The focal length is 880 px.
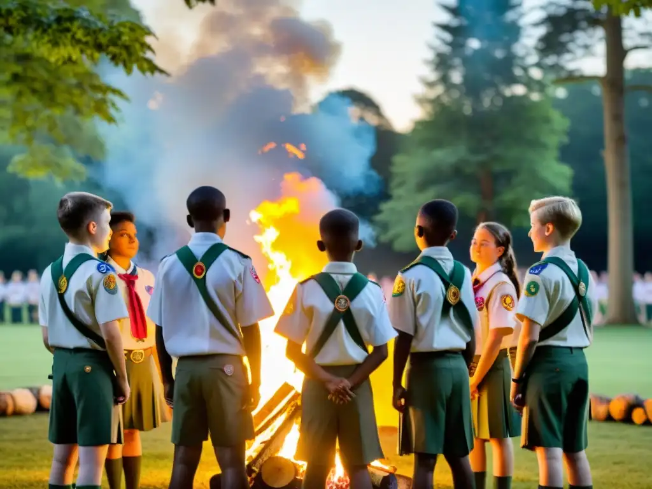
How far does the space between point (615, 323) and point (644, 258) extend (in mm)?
12100

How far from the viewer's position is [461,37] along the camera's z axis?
37.9m

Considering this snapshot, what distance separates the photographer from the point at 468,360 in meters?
5.14

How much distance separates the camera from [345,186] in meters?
10.5

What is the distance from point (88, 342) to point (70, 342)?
101 millimetres

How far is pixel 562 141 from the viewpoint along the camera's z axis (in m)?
38.3

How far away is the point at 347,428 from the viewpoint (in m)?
4.82

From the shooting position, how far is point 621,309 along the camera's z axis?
1025 inches

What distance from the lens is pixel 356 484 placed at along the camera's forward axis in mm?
4832

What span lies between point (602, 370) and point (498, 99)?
2381cm

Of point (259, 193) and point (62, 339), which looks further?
point (259, 193)

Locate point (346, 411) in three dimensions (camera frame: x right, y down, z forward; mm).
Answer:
(113, 908, 4809)

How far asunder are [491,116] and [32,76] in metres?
25.5

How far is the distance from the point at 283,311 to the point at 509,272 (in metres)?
1.81

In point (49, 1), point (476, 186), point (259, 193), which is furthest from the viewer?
point (476, 186)

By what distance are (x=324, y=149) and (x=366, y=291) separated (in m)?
4.85

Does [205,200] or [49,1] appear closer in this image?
[205,200]

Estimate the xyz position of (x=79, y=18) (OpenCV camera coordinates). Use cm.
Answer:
(-313, -288, 1121)

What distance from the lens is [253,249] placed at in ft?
28.4

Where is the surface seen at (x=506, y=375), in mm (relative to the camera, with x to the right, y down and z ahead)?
(1191, 863, 5820)

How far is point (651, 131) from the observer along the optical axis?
4053 centimetres

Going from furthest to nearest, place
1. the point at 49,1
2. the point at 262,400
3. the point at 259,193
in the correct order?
the point at 49,1 → the point at 259,193 → the point at 262,400

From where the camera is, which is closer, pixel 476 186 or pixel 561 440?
pixel 561 440
